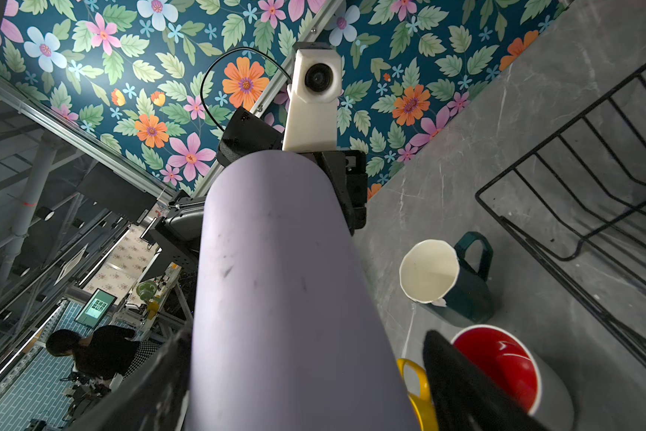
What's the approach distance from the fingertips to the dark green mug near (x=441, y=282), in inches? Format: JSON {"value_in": 7.7}
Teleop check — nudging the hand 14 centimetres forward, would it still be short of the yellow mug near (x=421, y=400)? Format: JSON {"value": false}
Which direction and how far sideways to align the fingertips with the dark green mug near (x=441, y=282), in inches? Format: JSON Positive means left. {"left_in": -7.5}
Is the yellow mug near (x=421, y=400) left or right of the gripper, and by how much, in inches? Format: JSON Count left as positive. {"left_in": -5.3}
